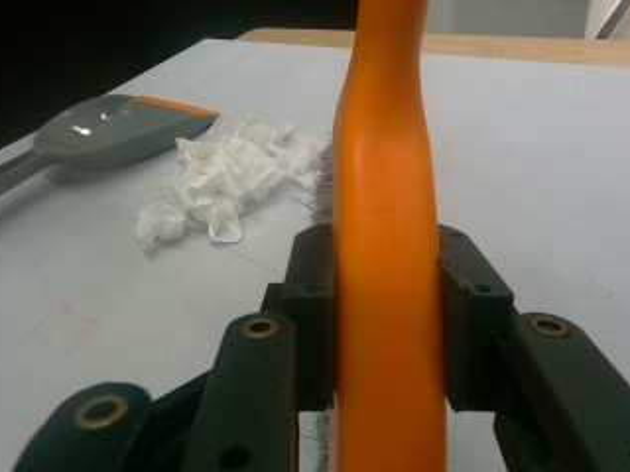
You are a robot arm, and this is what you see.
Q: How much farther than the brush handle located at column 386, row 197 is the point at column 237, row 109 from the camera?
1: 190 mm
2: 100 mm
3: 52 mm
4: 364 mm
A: 4
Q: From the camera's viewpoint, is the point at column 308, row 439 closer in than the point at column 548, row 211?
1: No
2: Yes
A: 2
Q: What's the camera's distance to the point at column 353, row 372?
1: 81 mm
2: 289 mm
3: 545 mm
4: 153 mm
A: 1
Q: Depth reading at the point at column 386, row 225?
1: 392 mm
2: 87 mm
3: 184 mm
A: 2
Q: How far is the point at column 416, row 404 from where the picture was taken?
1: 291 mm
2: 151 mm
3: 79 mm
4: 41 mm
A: 3
